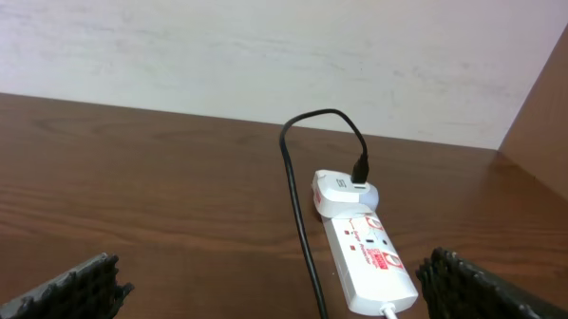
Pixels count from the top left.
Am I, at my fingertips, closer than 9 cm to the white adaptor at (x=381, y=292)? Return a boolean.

False

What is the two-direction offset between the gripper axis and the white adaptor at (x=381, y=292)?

Right 10.3 cm / down 14.0 cm

